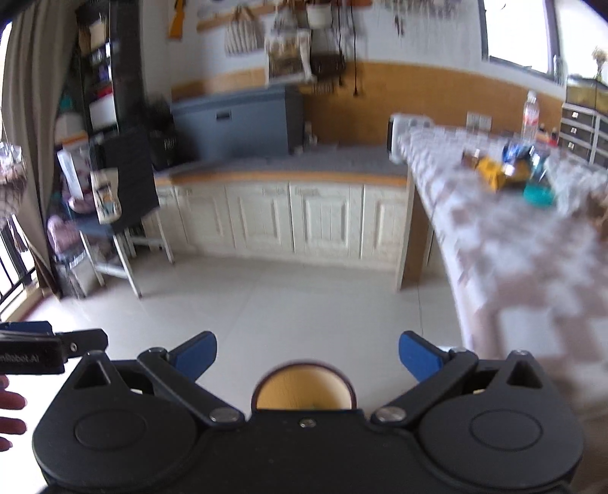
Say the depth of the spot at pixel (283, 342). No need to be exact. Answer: 107 centimeters.
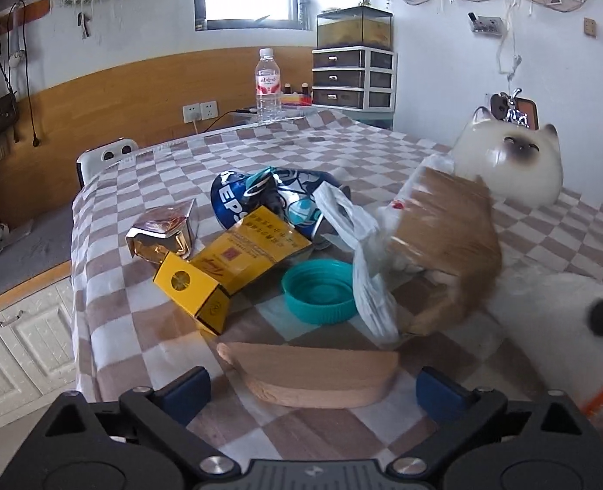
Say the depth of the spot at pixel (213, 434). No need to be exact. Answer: 12 centimeters.
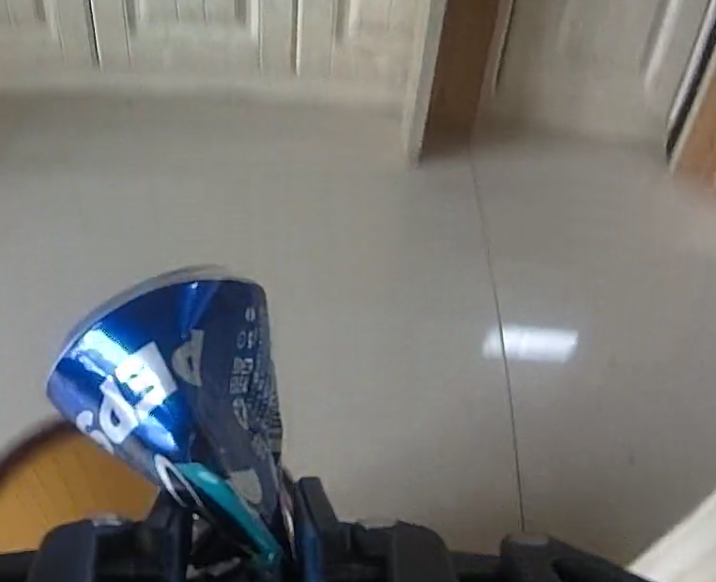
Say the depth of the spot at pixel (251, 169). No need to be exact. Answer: 106 centimeters.
